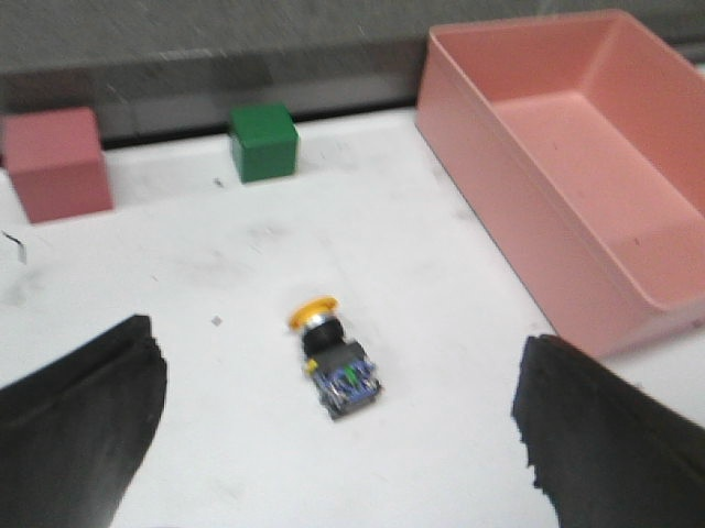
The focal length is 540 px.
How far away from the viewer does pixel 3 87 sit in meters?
0.391

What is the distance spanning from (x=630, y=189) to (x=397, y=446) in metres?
0.357

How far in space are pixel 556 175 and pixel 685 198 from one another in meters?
0.130

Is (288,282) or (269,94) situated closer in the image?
(288,282)

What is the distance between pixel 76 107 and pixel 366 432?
1.076ft

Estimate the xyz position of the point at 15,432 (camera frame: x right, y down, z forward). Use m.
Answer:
(-0.039, 0.022, 0.063)

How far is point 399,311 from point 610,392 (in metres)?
0.332

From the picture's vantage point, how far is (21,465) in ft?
0.211

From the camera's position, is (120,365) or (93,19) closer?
(120,365)

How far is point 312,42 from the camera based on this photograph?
46.0 cm

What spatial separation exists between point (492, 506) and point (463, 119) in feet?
0.975

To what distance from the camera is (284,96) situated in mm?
493

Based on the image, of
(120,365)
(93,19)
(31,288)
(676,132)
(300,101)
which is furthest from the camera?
(676,132)

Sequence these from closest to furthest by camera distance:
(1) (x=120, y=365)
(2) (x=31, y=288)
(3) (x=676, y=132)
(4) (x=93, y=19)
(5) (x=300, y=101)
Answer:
(1) (x=120, y=365) → (2) (x=31, y=288) → (4) (x=93, y=19) → (5) (x=300, y=101) → (3) (x=676, y=132)

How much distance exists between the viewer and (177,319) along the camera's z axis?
38.1 centimetres

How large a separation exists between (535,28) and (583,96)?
0.465 ft

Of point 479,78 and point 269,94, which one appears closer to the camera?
point 269,94

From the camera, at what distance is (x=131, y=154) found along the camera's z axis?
470 mm

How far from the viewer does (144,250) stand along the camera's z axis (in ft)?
1.353

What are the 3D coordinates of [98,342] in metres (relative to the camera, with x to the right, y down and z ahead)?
(-0.040, 0.016, 0.085)

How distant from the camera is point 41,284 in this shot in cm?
38.3

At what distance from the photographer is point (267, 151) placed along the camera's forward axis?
17.57 inches

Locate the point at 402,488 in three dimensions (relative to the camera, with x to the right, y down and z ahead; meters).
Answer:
(0.030, 0.153, 0.332)
